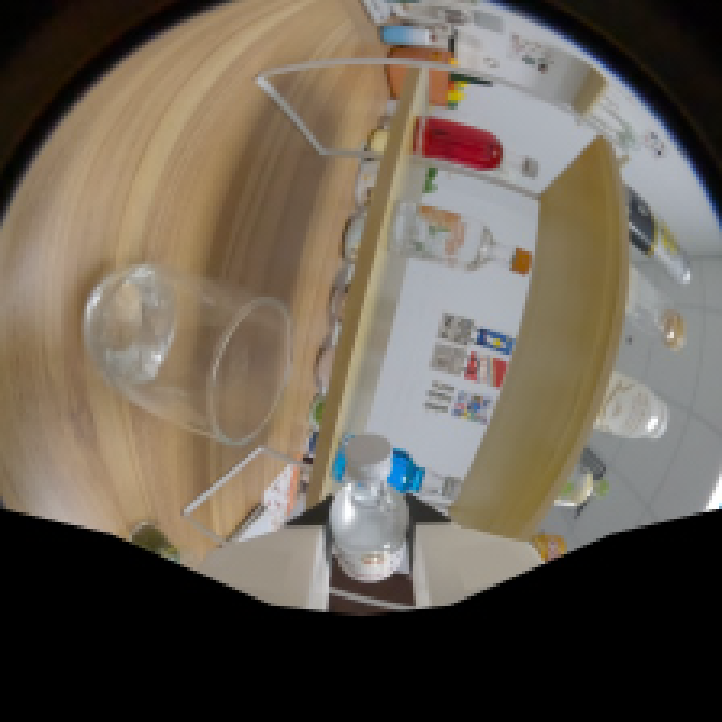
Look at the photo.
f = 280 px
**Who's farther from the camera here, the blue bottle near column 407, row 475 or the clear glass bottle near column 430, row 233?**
The blue bottle is the farther one.

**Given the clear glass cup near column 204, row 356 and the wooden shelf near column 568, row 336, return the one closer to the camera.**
It looks like the clear glass cup is nearer.

